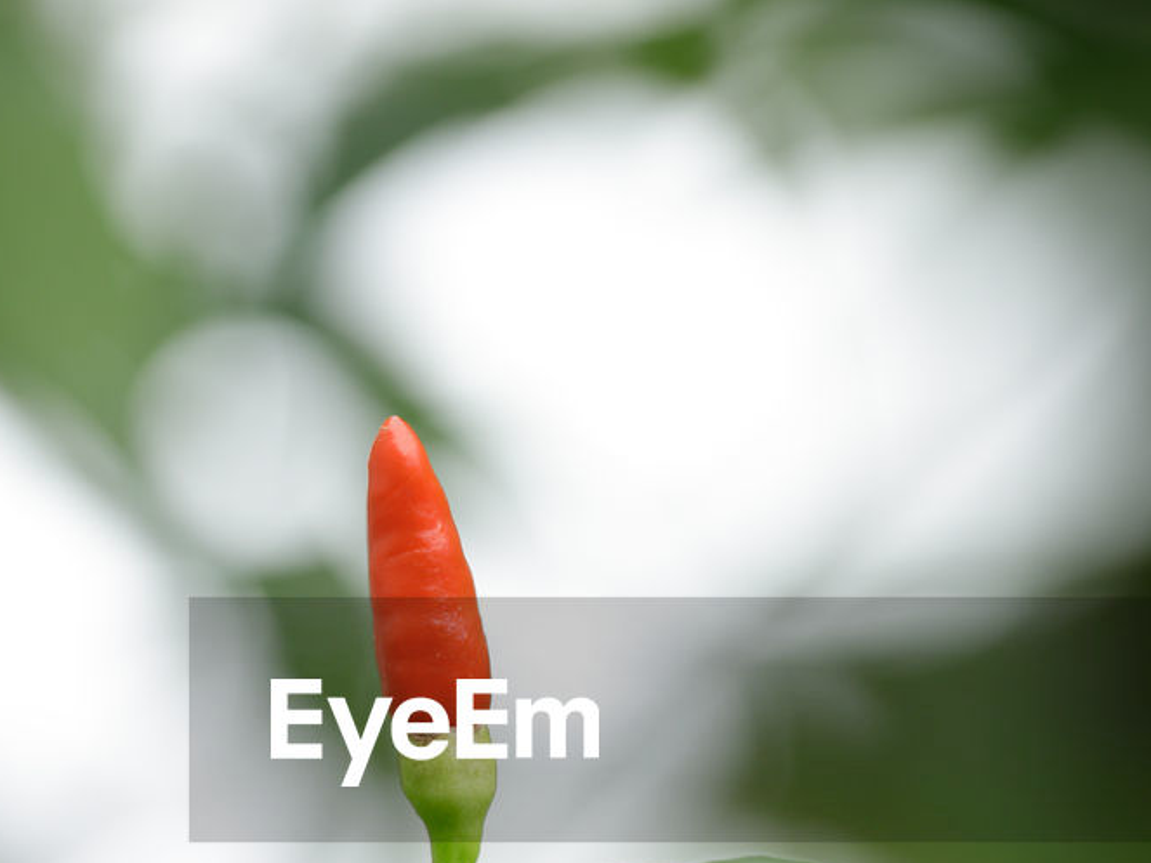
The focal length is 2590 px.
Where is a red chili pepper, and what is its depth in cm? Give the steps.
Pixel: (417, 577)
Endpoints: (391, 419), (448, 716)
Size in the image = √((448 - 391)² + (716 - 419)²) = 302 px
Physical size ≈ 2.3 cm
Depth = focal length · physical size / size in the image = 2590 · 2.3 / 302 = 19.7 cm
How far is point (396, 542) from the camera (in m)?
0.203
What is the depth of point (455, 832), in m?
0.209
